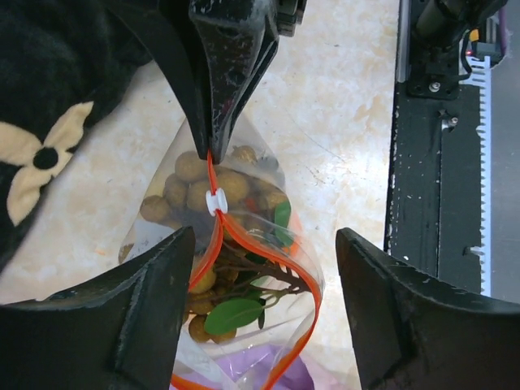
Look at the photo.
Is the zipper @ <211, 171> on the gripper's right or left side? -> Left.
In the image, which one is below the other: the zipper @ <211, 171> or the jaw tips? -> The jaw tips.
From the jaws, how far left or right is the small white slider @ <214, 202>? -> 1.2 inches to the left.
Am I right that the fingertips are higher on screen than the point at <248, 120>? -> No.
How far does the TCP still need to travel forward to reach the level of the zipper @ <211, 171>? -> 1.9 inches.
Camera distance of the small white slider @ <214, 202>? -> 7.1 inches.
